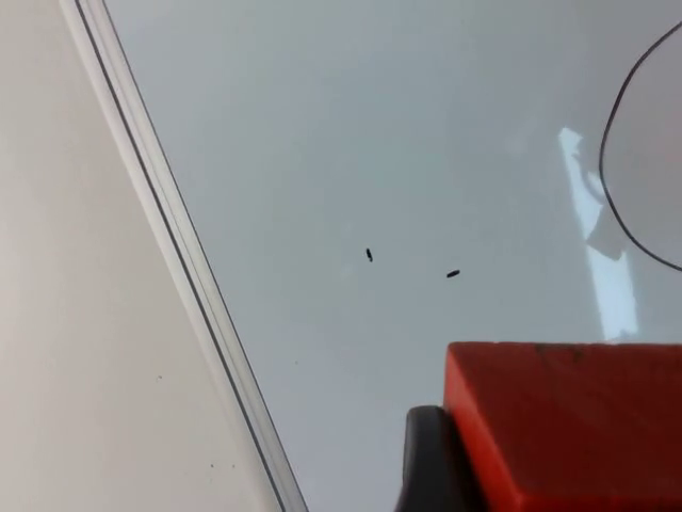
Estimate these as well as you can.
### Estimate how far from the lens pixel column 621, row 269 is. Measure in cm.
28.9

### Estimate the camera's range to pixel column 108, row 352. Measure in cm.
30.2

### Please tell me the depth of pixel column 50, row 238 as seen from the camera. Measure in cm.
29.5

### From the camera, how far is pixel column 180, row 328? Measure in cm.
30.0

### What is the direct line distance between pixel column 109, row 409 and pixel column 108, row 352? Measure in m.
0.027

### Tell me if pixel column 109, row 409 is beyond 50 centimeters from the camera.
no

